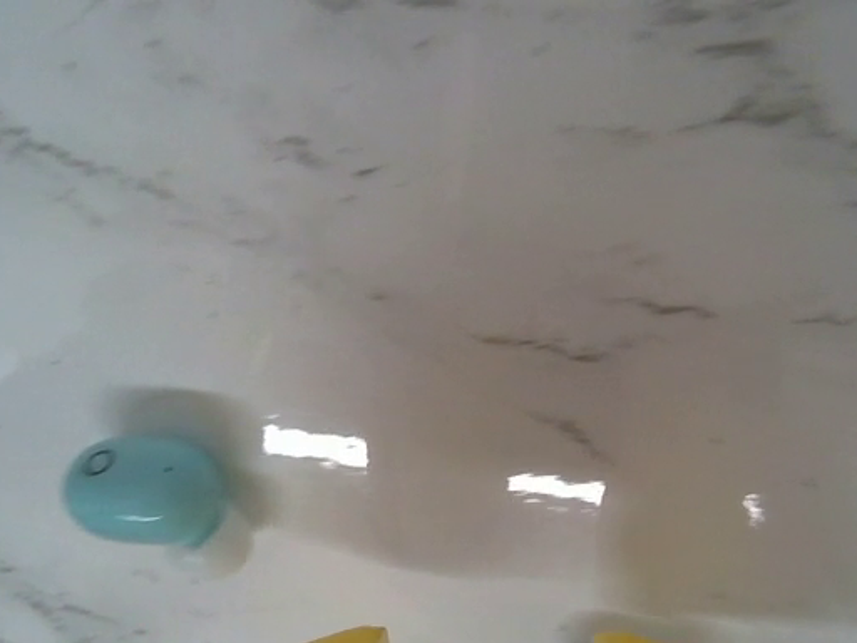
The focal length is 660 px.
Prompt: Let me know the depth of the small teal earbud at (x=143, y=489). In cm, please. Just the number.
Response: 9

